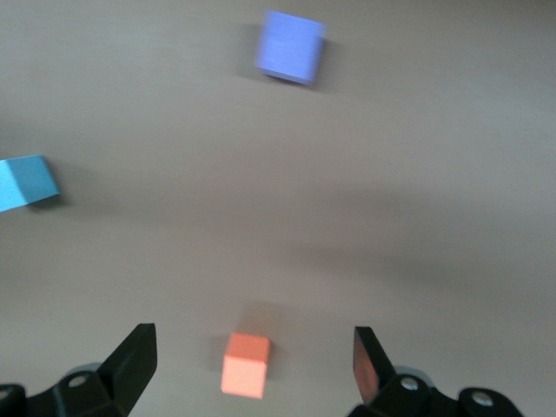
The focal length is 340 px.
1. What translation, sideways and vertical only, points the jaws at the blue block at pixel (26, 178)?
Left 32.4 centimetres / up 6.9 centimetres
